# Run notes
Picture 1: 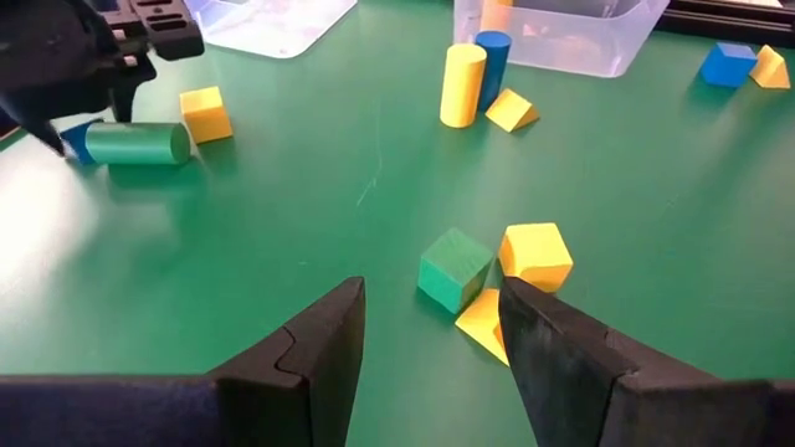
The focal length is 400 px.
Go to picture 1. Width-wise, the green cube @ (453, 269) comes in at 3.9 centimeters.
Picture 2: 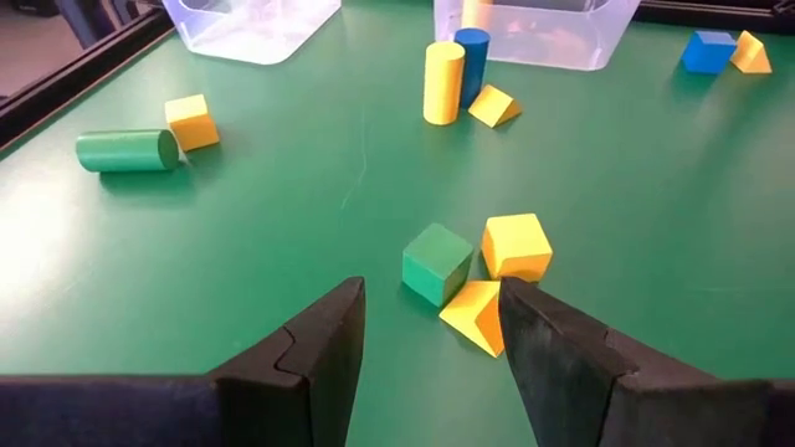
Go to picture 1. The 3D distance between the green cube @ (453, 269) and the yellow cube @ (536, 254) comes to 4.8 centimeters.
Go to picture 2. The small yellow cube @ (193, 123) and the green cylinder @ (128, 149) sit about 5.0 centimeters from each other.
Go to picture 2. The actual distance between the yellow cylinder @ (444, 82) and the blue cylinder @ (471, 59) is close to 3.4 centimeters.
